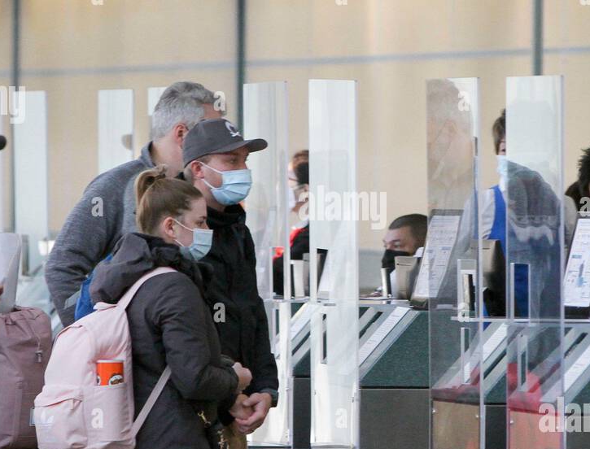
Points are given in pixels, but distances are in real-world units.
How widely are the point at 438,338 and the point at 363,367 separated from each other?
0.43 meters

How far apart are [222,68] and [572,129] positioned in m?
3.66

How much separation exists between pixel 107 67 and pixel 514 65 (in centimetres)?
434

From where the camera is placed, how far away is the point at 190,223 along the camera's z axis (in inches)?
156

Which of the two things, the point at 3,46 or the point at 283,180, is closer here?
the point at 283,180

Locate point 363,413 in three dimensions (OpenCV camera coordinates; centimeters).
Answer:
(22, 61, 470)

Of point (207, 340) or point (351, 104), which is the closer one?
point (207, 340)

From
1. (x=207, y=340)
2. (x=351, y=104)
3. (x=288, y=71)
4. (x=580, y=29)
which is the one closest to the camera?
(x=207, y=340)

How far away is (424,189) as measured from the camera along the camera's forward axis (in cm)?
1145

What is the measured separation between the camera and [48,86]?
13932mm

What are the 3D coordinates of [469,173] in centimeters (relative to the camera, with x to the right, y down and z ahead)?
(52, -15, 431)

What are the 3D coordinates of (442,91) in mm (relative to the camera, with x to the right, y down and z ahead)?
(439, -396, 4338)

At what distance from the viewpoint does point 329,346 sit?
4861 mm

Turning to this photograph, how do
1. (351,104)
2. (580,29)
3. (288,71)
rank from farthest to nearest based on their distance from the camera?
(288,71) > (580,29) > (351,104)

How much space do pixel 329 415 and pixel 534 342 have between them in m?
0.97

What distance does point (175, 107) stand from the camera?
183 inches

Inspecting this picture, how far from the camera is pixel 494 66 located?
35.8 feet

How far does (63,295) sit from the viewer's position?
4.55 m

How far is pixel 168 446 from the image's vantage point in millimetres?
3727

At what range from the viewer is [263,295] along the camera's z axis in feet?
17.0

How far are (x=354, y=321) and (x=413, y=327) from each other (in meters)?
0.20

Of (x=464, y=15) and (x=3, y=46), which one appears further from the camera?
(x=3, y=46)

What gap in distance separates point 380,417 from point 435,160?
89cm
